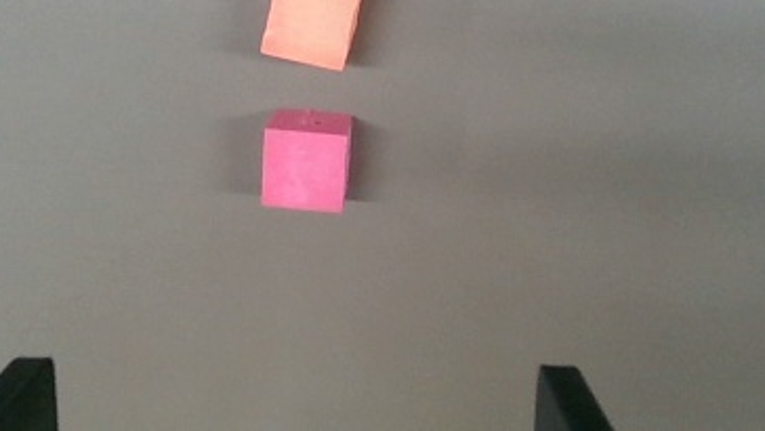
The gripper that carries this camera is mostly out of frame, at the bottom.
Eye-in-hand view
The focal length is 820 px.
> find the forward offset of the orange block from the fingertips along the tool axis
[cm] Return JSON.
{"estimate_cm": 40.9}
